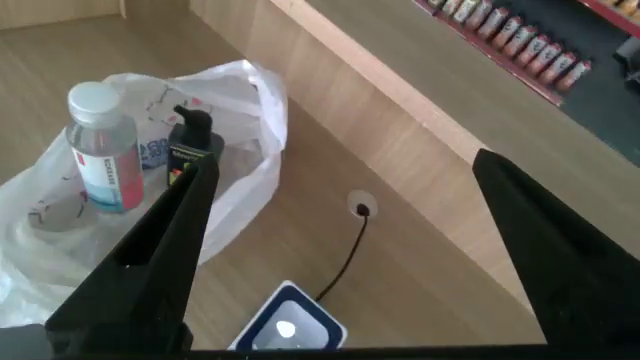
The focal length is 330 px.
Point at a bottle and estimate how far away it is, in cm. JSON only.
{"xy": [194, 143], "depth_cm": 39.4}
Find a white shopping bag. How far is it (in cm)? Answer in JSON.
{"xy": [58, 236], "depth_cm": 35.3}
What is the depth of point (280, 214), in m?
0.487
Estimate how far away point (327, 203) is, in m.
0.529
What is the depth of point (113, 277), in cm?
7.2
